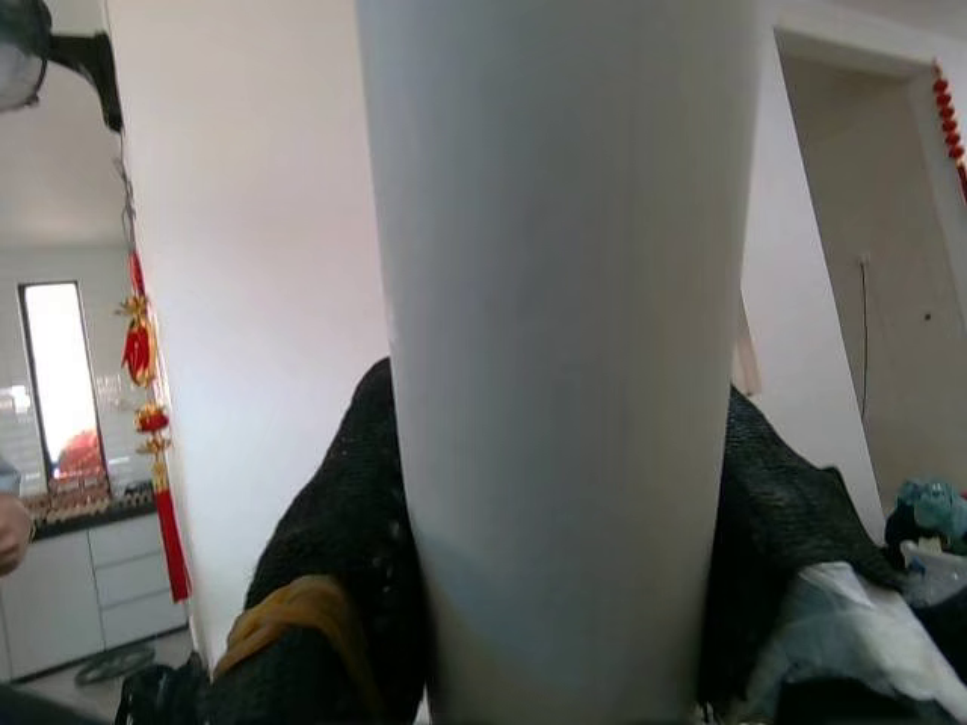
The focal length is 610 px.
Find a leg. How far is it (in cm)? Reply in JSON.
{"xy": [559, 334], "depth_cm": 5.4}
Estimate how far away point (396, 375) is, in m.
0.060
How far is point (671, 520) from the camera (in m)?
0.057
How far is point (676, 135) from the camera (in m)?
0.061
